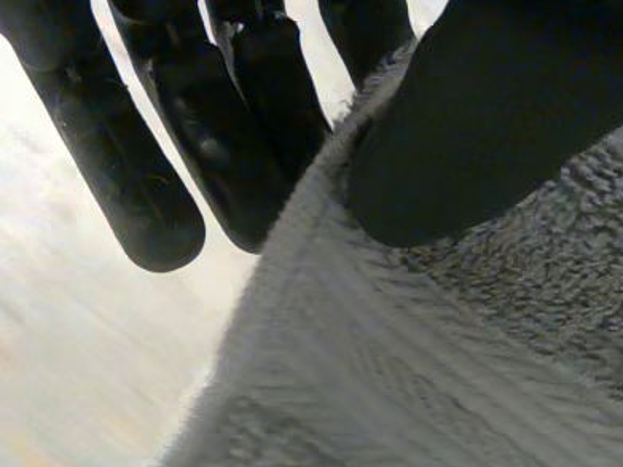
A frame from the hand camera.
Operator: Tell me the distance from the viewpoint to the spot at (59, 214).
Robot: It's roughly 22.0 in from the lens.
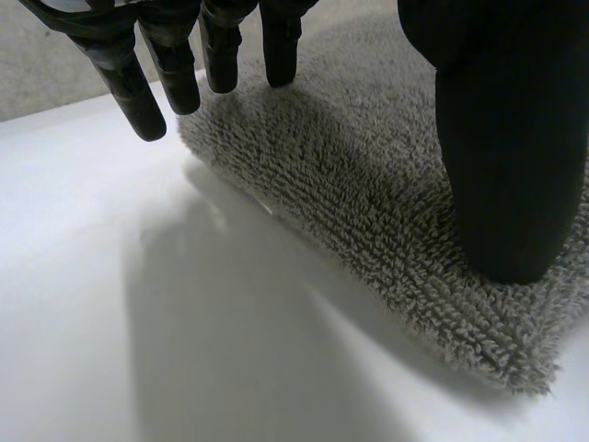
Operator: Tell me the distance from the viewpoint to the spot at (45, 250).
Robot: It's roughly 11.7 in from the lens.
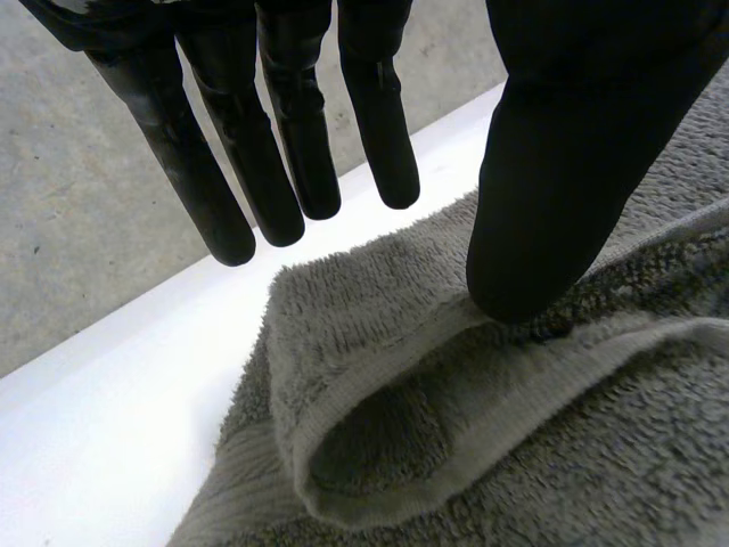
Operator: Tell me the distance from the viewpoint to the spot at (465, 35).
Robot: It's roughly 30.5 in from the lens.
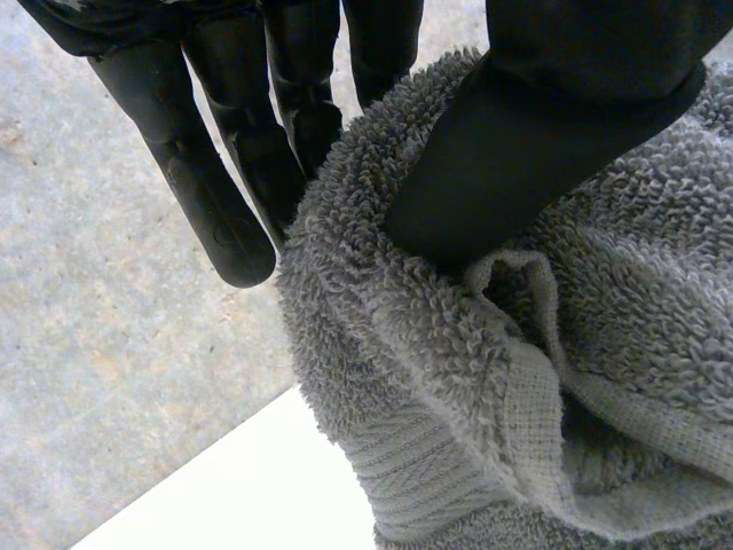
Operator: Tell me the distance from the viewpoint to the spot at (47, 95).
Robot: It's roughly 18.7 in from the lens.
